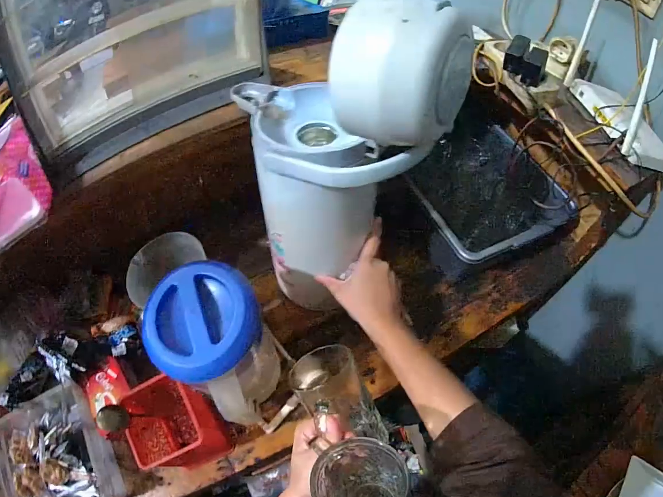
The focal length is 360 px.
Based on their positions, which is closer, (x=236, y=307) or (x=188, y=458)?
(x=236, y=307)

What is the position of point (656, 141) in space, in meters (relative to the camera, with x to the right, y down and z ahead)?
(0.541, -0.212, 0.397)

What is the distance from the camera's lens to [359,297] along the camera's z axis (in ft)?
1.499

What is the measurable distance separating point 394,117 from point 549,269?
0.615 metres

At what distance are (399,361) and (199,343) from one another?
8.79 inches

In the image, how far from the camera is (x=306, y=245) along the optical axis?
1.491ft

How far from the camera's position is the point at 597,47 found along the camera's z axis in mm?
461

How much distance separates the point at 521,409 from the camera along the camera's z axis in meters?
1.080

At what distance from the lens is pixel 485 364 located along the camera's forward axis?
1185 mm

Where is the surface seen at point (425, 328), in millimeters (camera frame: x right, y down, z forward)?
(160, 137, 582)

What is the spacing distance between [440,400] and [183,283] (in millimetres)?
300

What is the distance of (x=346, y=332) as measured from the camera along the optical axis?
1.797ft

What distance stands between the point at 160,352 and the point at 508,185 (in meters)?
0.636

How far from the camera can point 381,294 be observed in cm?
44.7

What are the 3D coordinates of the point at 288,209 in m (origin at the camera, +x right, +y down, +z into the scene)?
(-0.050, -0.045, 0.410)

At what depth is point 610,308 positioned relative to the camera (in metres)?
0.714

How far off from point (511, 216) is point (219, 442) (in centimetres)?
62.2

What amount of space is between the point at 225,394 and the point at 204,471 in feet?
0.794

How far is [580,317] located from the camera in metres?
0.804
